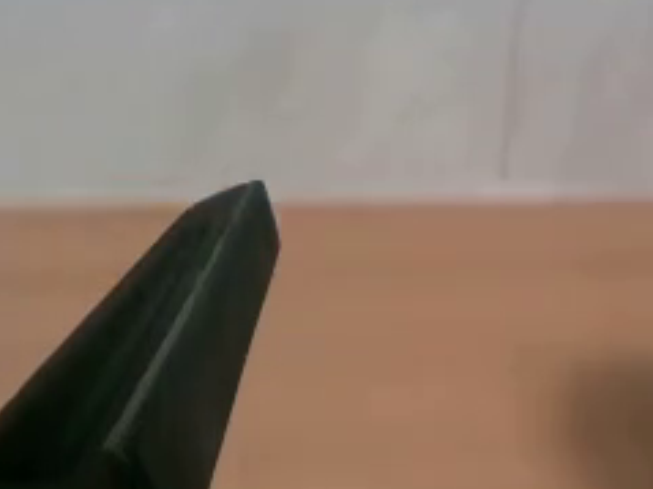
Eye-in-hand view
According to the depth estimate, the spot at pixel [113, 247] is 78.9 cm from the camera.
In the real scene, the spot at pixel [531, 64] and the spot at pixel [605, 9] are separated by 8.7 cm, point to point.
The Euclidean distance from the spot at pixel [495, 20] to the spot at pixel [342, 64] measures 14.7 cm.
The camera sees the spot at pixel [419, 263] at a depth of 77.2 cm.
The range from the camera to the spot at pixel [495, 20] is 82.0 cm.
